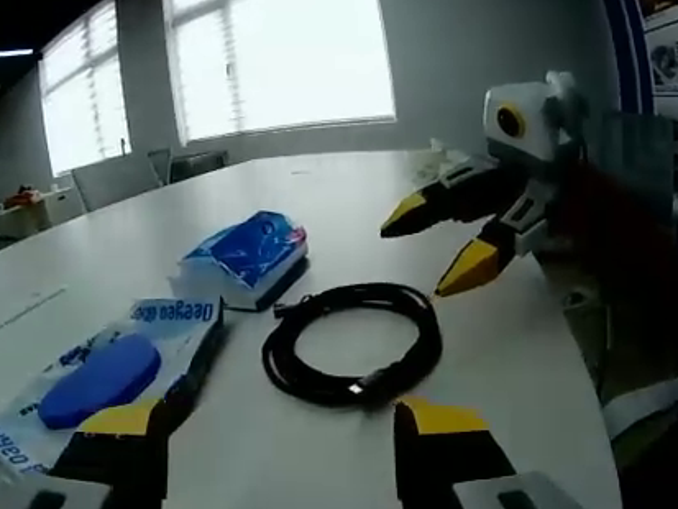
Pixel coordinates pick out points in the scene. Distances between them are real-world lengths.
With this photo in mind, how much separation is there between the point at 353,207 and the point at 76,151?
4.01 meters

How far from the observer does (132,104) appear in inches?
100.98

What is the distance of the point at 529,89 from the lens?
212mm

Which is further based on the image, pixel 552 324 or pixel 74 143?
pixel 74 143

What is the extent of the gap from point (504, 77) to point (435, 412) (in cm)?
224.7

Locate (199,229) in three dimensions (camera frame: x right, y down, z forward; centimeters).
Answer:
(-24.5, -4.4, 57.8)

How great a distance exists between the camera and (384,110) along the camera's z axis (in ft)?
6.97

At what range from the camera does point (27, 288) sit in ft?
1.22

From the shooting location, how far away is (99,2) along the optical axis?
88.63 inches

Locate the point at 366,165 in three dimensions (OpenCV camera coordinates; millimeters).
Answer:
(99, -302, 1158)

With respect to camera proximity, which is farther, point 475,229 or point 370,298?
point 475,229

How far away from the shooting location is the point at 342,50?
6.680ft

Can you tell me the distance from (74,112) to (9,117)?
6.887ft

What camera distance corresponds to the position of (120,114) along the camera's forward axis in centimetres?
269.2

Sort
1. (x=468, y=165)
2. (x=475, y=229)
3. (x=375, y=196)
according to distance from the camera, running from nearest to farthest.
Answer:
(x=468, y=165)
(x=475, y=229)
(x=375, y=196)

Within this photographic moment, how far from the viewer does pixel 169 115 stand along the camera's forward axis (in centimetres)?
249.1

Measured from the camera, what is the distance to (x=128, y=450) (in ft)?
0.22

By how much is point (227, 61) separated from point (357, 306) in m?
2.63

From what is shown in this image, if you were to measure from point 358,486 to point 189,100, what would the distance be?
9.763 ft

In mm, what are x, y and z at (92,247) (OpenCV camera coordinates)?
(-469, -11, 547)

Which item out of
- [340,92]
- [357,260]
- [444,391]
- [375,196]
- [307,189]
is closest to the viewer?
[444,391]

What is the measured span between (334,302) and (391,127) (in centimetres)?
202.8

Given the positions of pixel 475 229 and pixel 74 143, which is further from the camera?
pixel 74 143
